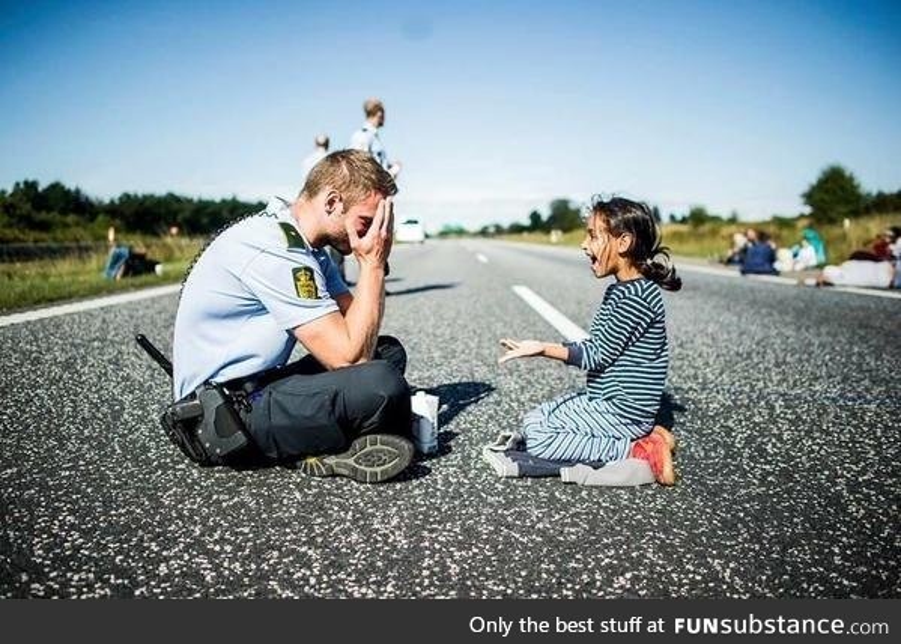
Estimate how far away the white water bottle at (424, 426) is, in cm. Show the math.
Edge pixels: (424, 391), (424, 455)
Real span ≈ 28.1 cm
Span in pixels = 455 - 391 = 64 px
Focal length ≈ 590 px
Depth = focal length · real span / span in pixels = 590 · 28.1 / 64 = 259.0 cm
